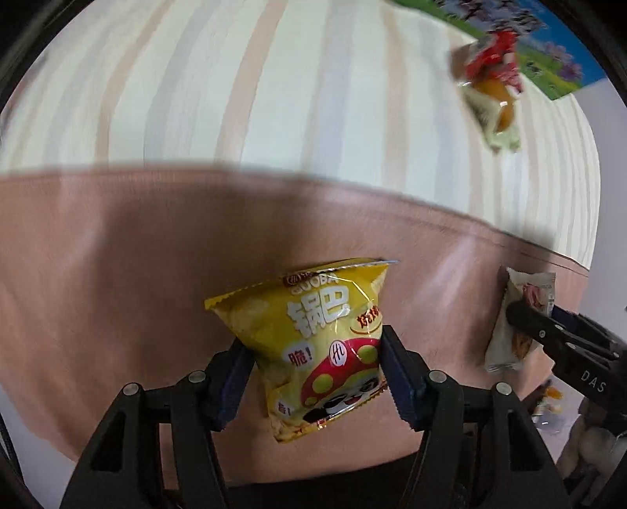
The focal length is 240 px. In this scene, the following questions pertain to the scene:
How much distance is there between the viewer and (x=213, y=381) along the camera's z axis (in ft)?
0.237

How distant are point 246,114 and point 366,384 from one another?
0.449 feet

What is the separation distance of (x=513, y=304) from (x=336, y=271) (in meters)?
0.158

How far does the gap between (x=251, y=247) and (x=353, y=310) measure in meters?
0.055

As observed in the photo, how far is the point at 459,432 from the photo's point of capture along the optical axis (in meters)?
0.044

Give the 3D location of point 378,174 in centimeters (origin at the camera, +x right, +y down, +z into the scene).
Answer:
(3.2, -4.8, 11.3)

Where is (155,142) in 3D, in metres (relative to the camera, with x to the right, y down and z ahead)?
(-0.078, -0.062, 0.087)

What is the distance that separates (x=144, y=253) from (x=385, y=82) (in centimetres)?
16.1

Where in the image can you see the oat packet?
(505,345)

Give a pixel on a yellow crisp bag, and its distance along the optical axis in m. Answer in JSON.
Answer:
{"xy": [313, 333], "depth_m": 0.091}

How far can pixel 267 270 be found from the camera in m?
0.114

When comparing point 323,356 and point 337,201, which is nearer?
point 323,356

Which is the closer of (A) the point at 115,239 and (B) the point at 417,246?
(A) the point at 115,239

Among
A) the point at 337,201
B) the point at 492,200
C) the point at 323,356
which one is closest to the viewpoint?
the point at 323,356

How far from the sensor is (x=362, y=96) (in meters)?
0.103

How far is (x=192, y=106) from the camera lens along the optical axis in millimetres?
87

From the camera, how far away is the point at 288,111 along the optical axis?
9.7cm

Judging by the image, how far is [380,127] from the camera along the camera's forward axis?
0.108 m

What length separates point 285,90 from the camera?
0.094 metres
